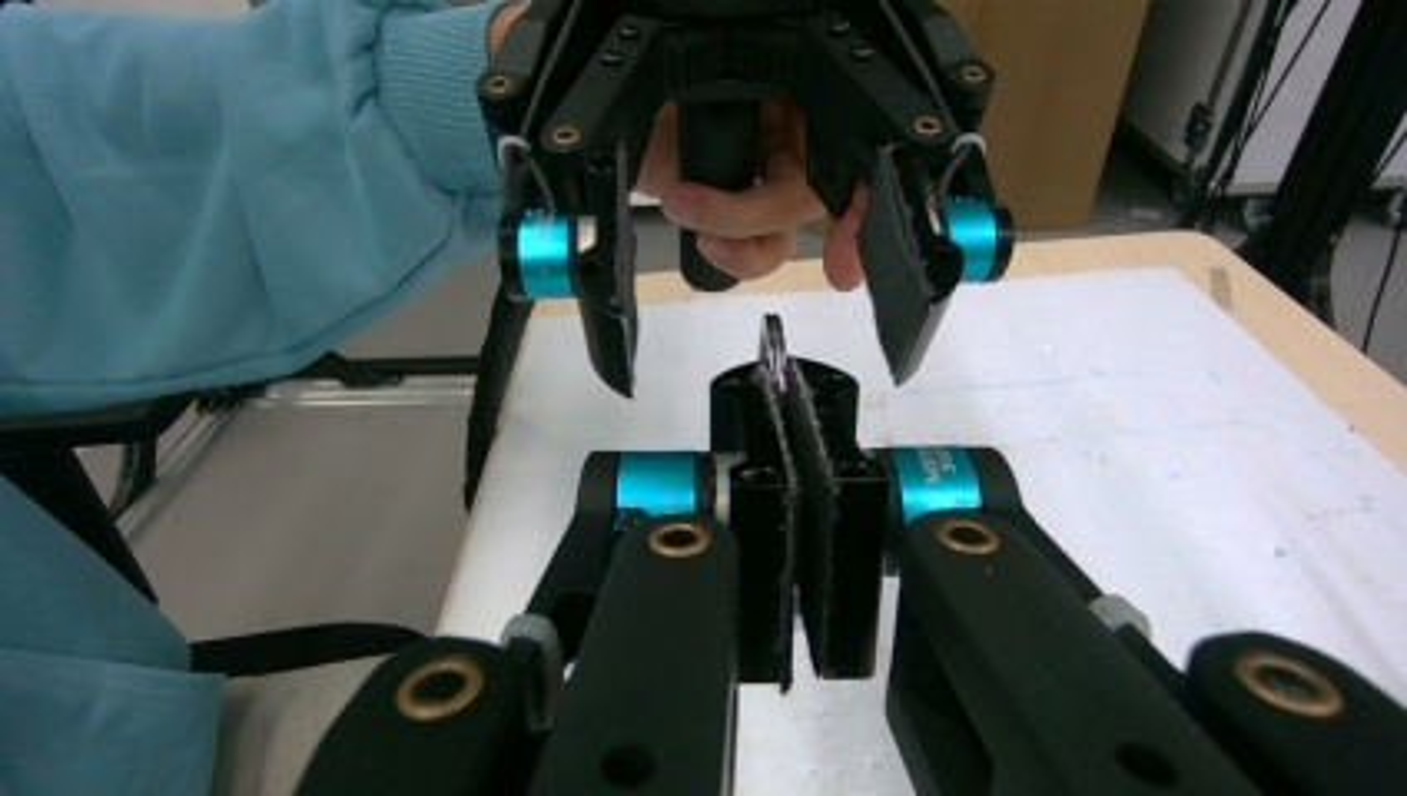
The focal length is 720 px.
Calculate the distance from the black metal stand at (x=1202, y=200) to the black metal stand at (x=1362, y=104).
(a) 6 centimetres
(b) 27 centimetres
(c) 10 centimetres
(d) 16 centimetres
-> (b)
